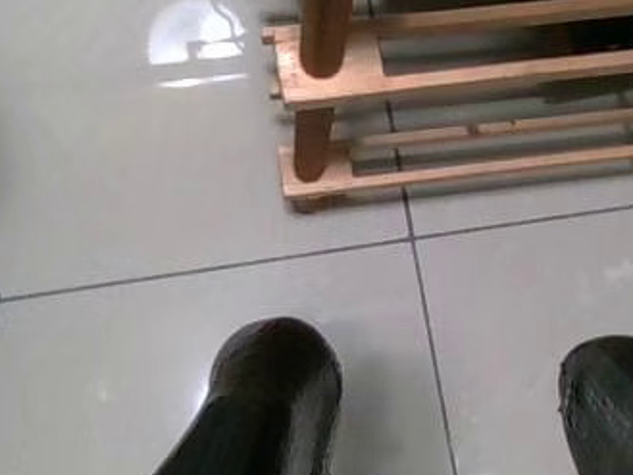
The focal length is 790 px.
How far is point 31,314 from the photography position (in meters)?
0.649

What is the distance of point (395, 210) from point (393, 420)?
0.177 metres

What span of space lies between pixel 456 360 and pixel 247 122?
0.271 meters

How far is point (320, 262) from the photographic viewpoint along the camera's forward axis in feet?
2.158

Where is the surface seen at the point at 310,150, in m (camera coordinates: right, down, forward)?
(-0.003, -0.064, 0.590)

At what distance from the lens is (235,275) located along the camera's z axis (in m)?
0.654

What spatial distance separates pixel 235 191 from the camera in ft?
2.225

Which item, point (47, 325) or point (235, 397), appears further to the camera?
point (47, 325)

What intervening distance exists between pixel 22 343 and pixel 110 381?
0.253 feet

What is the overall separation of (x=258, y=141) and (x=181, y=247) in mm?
112

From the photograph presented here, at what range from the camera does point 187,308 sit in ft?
2.121

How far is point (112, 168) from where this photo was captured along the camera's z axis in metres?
0.686

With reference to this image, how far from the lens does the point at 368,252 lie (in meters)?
0.659

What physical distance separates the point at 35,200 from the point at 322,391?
63.7 centimetres

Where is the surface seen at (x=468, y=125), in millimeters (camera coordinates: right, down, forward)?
(131, -96, 674)

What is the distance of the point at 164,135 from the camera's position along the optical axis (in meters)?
0.690

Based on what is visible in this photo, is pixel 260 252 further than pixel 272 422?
Yes

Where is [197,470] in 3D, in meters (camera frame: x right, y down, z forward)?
(-0.010, 0.020, 0.068)

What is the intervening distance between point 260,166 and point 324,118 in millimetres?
152

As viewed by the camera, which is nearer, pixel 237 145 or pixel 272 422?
pixel 272 422

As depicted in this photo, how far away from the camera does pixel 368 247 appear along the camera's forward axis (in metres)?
0.664
